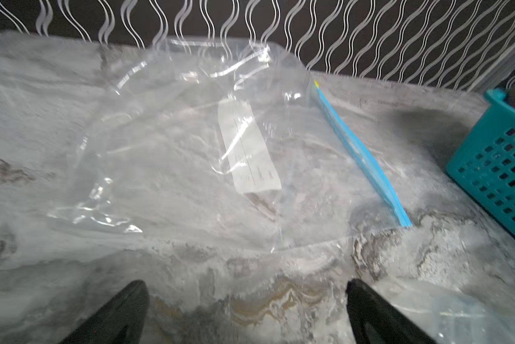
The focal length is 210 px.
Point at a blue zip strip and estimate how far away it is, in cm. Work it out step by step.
Position in the image: (359, 151)
Endpoints: (318, 95), (411, 225)
Span in pixels = √((411 - 318)² + (225 - 95)²) = 160 px
Physical span ≈ 22.1 cm
Distance = focal length · physical span / span in pixels = 210 · 22.1 / 160 = 29.0 cm
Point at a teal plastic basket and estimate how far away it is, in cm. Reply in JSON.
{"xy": [493, 147], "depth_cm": 25.7}
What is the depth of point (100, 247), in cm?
14.9
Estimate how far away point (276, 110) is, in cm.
30.8
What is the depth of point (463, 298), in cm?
19.2
